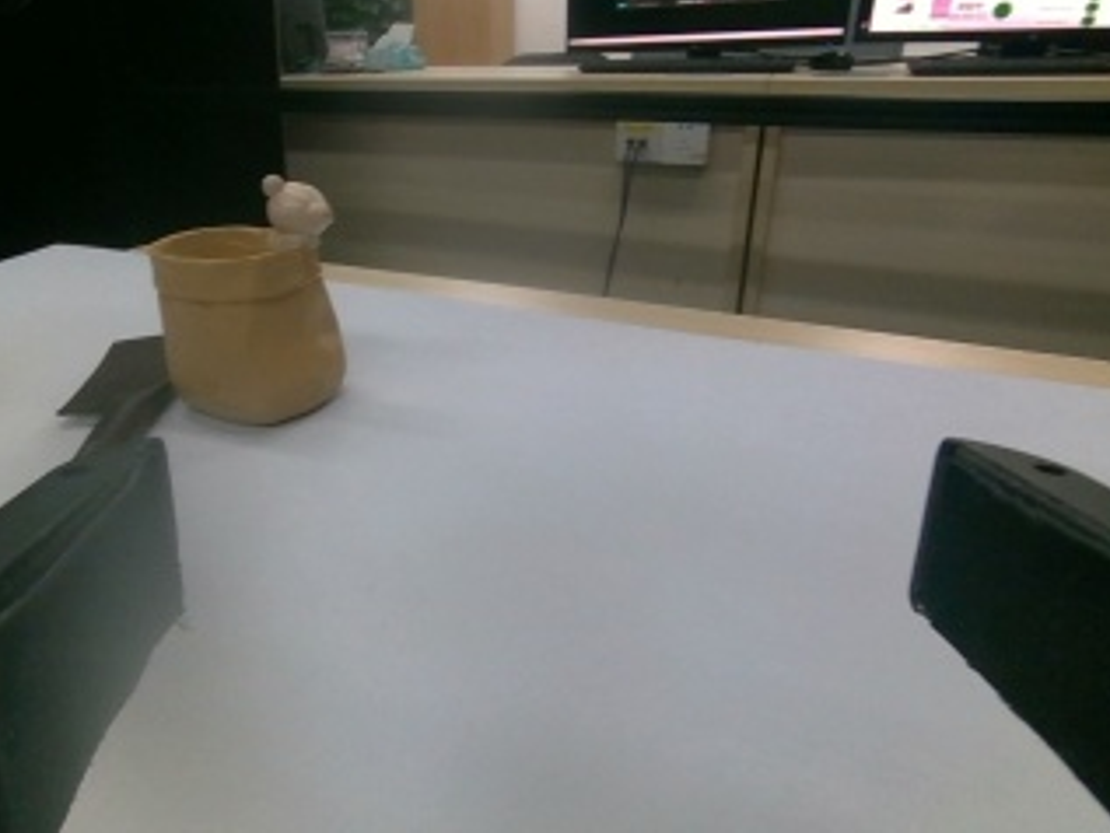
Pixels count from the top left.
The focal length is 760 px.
The tan pot — how wide is it in reality?
About 74 mm
